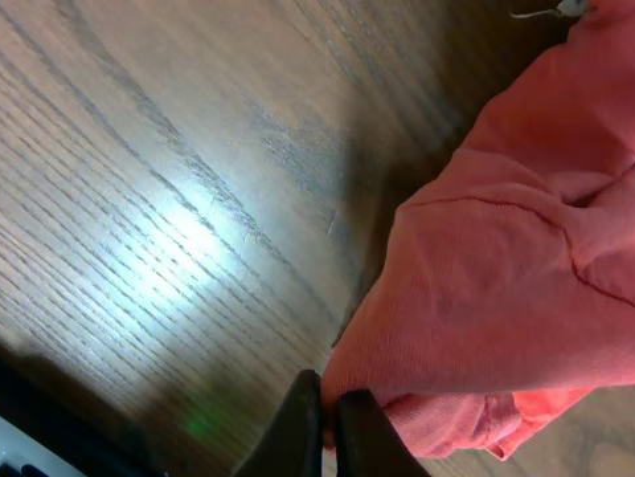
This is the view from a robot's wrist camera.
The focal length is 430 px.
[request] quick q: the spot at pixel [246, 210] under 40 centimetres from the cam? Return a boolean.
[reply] true
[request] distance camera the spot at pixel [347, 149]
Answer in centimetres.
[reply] 19 centimetres
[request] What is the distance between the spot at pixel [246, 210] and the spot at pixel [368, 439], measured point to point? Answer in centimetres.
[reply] 14 centimetres
